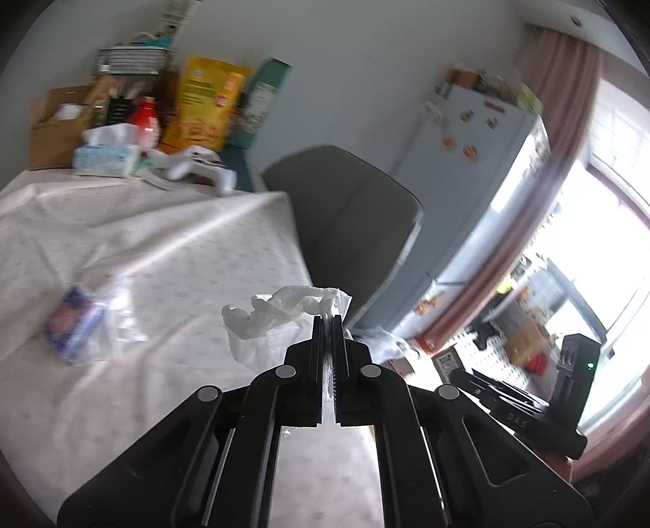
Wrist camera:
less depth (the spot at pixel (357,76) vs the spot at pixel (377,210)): the spot at pixel (377,210)
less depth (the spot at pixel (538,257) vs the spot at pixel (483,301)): the spot at pixel (483,301)
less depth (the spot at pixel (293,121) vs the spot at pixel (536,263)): the spot at pixel (293,121)
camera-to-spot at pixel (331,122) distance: 36.7 inches
